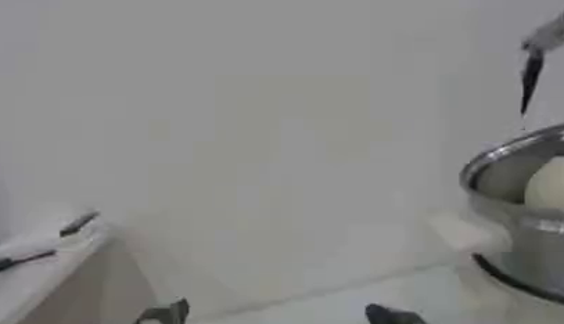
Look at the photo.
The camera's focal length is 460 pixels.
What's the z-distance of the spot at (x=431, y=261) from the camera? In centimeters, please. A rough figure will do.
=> The z-distance from the camera to the spot at (x=431, y=261) is 76 centimetres.
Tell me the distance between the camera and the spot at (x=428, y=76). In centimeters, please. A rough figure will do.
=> By my estimate, the spot at (x=428, y=76) is 71 centimetres from the camera.
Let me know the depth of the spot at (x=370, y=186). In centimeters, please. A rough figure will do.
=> The camera sees the spot at (x=370, y=186) at a depth of 75 centimetres.
